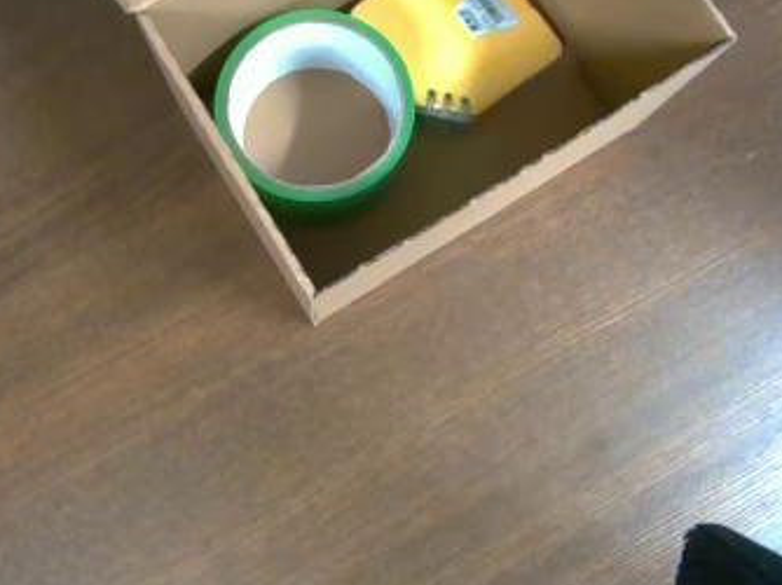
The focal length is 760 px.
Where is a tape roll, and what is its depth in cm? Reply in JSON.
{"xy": [300, 40], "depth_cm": 36.1}
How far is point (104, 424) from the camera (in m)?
0.37
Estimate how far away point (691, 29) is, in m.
0.31
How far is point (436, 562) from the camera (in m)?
0.36
